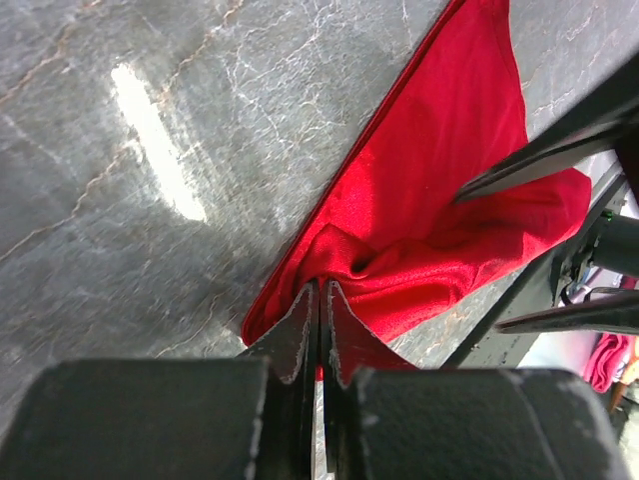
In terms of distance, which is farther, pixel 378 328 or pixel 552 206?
pixel 552 206

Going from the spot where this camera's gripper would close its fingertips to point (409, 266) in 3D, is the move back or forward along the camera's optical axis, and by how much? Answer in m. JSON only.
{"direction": "forward", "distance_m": 0.021}

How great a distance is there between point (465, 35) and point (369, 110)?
0.219 feet

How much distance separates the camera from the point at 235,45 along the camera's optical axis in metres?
0.106

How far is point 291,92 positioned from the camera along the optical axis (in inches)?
4.83

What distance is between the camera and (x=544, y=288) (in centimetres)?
39.5

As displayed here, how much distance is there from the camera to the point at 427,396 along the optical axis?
32 mm

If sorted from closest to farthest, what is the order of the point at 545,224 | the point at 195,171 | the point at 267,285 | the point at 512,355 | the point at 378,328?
1. the point at 195,171
2. the point at 267,285
3. the point at 378,328
4. the point at 545,224
5. the point at 512,355

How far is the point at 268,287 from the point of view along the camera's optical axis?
141mm

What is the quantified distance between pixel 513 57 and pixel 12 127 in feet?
0.719

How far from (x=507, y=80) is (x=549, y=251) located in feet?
0.741

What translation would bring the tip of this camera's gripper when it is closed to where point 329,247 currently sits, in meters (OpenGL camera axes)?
(0.003, 0.016, -0.003)

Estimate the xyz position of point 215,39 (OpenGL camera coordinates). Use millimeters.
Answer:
(-29, 53, -102)

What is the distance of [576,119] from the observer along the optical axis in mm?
150

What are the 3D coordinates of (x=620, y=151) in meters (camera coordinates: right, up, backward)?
(0.139, 0.042, -0.182)

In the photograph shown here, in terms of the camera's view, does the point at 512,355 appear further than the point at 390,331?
Yes

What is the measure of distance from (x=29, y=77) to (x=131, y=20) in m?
0.025

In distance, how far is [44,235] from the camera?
3.54 inches

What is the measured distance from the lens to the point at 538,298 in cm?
39.1

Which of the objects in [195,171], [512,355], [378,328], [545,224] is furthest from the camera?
[512,355]

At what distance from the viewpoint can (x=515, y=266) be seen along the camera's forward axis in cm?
19.9

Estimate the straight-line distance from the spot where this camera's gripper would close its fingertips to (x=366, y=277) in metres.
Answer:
0.023

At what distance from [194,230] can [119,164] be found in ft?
0.091

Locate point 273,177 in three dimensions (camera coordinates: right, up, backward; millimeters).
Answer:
(-17, 21, -128)

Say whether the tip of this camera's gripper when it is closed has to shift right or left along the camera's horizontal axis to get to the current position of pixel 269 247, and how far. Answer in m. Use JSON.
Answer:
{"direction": "left", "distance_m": 0.018}

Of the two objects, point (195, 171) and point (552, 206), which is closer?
point (195, 171)
